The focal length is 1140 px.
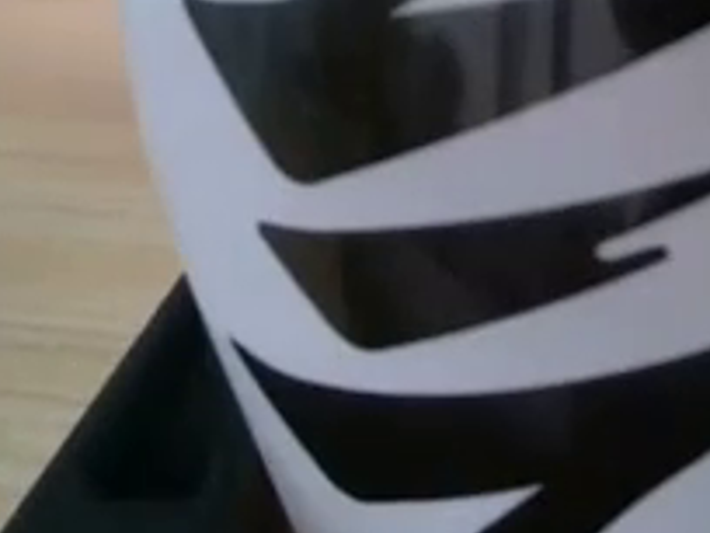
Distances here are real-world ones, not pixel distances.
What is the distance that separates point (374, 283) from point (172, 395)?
3.6cm

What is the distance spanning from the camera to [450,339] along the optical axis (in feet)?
0.211

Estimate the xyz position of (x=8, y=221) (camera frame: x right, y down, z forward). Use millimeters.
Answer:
(-90, -13, 324)

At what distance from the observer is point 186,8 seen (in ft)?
0.215

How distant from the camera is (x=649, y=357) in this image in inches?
2.40

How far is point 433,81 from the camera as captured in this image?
2.26 inches

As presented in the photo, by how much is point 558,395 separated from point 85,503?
0.124 feet

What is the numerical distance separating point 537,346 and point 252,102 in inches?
0.81

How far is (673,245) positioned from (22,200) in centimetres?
29.3

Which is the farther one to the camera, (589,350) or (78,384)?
(78,384)

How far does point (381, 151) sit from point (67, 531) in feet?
0.126

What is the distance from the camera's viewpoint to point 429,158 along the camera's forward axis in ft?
0.196

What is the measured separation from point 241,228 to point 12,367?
21.8 cm

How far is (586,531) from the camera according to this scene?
68mm

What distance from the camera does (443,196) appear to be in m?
0.060

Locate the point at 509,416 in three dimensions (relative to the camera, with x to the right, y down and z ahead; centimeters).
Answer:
(0.9, 0.8, 6.5)

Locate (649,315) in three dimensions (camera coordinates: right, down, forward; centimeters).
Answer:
(1.6, 0.3, 6.0)

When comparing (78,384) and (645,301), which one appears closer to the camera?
(645,301)

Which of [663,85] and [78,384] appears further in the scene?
[78,384]

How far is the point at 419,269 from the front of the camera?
0.207 ft

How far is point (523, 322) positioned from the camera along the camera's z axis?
2.44 inches
